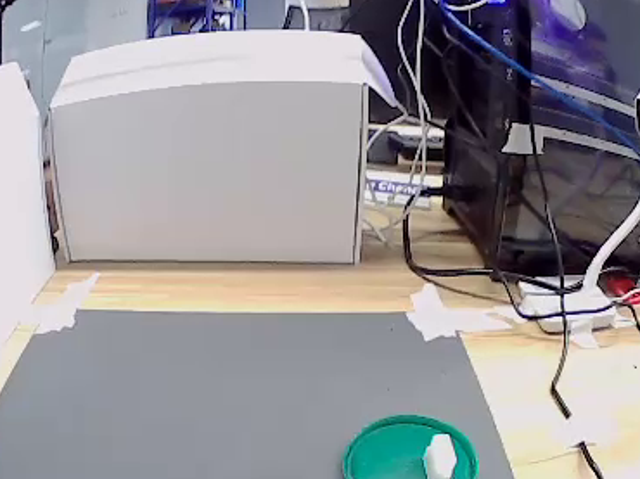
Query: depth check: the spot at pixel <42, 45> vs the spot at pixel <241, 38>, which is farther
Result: The spot at pixel <42, 45>
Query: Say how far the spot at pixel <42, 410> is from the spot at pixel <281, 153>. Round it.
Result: 13in
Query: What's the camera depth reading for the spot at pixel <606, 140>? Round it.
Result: 17in
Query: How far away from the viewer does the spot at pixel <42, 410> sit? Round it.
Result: 12in
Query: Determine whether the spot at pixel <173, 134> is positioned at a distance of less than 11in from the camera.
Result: No
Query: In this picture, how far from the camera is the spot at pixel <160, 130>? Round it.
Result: 18in
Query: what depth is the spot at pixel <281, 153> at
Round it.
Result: 18in
